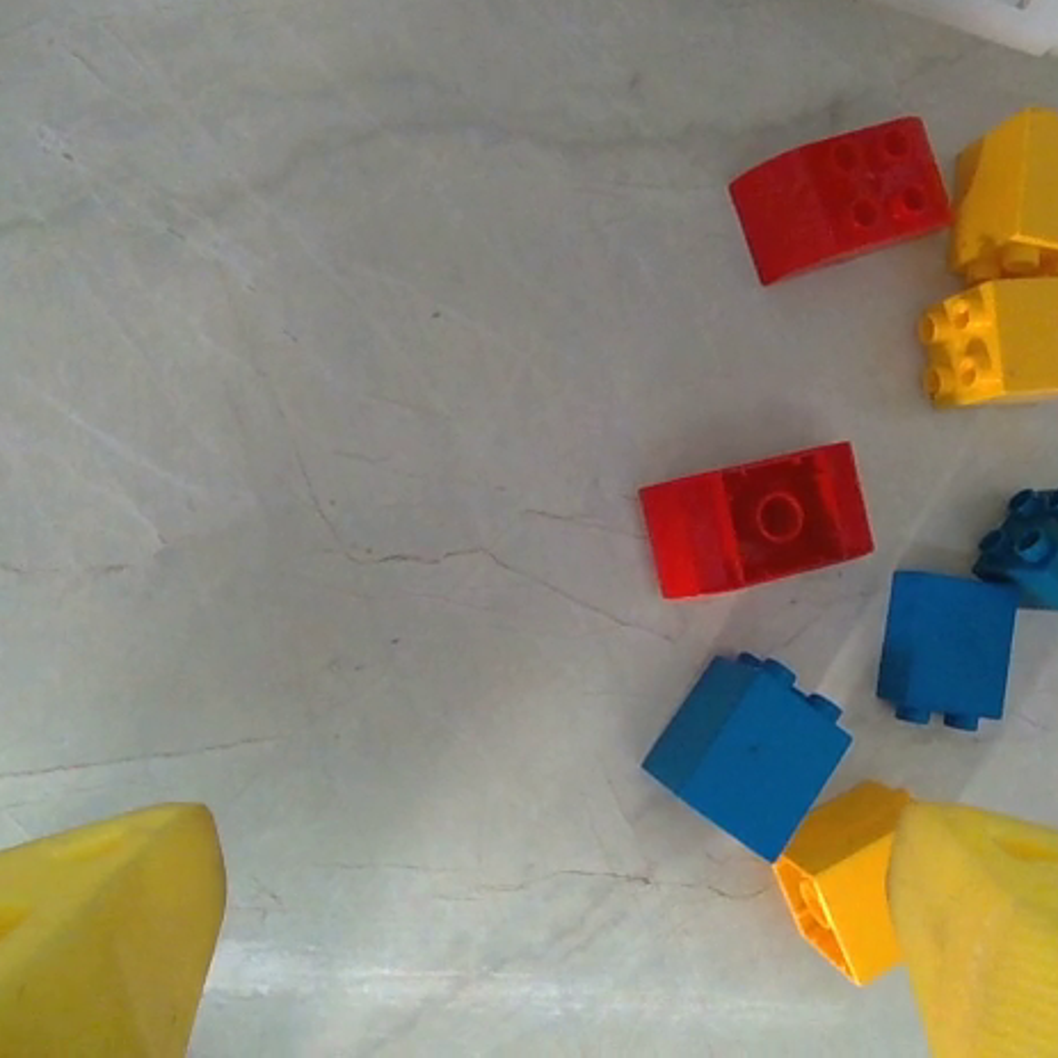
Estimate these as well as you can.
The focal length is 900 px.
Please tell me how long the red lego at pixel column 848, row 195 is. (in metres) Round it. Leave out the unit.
0.06
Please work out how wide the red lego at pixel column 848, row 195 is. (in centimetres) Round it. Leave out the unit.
3
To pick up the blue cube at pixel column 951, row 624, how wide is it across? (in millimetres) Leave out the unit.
35
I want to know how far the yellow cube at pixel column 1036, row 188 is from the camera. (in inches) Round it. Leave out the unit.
10
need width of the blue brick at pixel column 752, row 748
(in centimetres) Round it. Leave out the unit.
4
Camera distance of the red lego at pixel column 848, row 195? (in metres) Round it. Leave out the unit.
0.25
